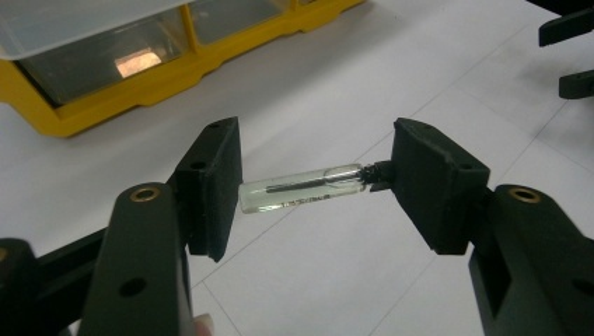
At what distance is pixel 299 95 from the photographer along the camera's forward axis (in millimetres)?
292

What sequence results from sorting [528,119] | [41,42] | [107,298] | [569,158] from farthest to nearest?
[528,119] → [569,158] → [41,42] → [107,298]

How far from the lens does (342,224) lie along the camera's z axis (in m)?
0.223

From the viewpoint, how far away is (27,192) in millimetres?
217

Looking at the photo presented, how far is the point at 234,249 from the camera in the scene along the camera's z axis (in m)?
0.206

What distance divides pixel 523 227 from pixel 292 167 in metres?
0.191

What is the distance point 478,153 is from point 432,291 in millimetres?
139

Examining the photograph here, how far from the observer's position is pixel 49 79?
0.225 meters

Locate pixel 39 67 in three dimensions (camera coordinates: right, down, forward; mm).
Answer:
(-185, -72, 217)

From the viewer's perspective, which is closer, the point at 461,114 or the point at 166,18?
the point at 166,18

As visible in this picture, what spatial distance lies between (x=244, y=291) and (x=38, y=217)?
0.152m

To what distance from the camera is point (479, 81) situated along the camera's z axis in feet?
1.072

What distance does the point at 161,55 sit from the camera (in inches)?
10.53

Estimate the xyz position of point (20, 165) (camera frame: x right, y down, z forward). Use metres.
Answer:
(-0.209, -0.002, 0.228)

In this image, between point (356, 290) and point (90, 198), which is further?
point (90, 198)

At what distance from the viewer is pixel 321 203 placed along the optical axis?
0.755ft

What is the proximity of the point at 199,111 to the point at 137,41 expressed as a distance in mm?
75

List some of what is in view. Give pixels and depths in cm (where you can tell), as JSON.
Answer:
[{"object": "small clear glass vial", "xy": [301, 188]}, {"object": "white table", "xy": [364, 279], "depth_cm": 20.2}]
